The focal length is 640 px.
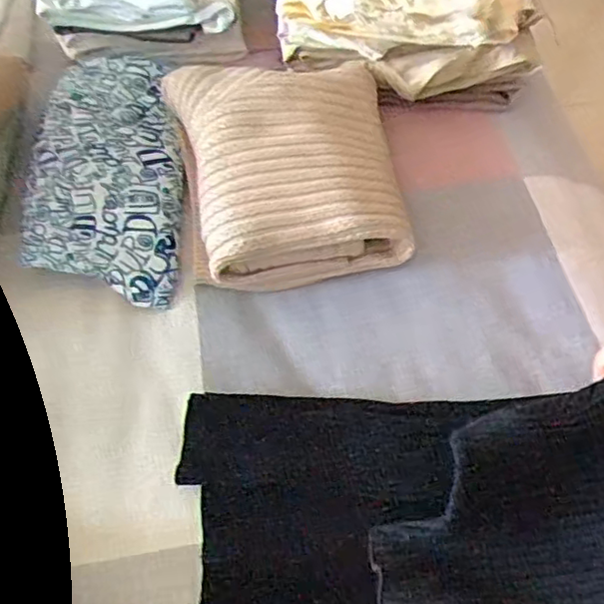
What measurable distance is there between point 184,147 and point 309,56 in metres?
0.151

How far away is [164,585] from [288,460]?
10.8cm

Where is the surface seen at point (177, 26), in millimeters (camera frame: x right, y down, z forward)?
(-125, -275, 635)

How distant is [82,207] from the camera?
1.734 feet

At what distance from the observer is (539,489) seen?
1.340 feet

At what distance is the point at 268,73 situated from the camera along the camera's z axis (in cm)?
57.8

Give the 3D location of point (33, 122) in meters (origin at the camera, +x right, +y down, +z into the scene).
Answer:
(-0.245, -0.164, 0.580)

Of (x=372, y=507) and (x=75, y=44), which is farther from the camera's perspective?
(x=75, y=44)

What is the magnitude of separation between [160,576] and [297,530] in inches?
3.53

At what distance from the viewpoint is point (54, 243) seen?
51.1cm

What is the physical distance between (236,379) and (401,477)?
0.138 meters

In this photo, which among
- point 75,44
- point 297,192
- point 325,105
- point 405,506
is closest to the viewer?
point 405,506

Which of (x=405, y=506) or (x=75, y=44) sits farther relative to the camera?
(x=75, y=44)

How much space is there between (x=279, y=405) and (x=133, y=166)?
25.5cm

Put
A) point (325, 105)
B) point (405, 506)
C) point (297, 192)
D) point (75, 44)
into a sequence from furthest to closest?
point (75, 44) → point (325, 105) → point (297, 192) → point (405, 506)

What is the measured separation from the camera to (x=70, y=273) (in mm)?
509

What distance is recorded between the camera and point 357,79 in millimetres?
603

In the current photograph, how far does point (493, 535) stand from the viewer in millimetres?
397

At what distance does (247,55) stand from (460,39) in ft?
0.776

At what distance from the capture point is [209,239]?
0.488 m

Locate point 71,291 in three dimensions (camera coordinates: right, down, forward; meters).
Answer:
(-0.184, -0.009, 0.509)

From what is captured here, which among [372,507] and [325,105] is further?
[325,105]

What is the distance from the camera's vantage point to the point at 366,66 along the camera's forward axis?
61.5 cm
